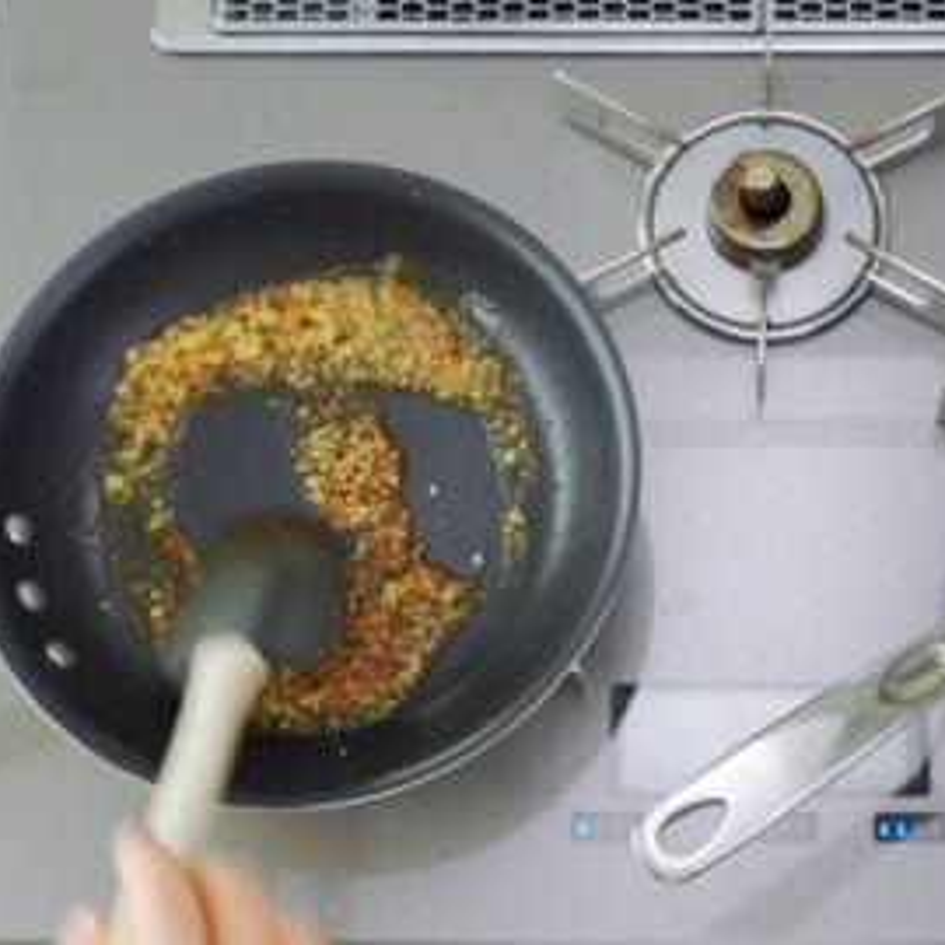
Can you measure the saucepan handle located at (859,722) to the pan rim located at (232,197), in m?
0.337 m
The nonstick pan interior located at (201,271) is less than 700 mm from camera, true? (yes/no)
no
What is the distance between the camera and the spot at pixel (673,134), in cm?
112.2 cm
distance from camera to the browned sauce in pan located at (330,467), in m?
1.078 m
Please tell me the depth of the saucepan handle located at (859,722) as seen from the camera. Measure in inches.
38.0 in
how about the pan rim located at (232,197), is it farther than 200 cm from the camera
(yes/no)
no
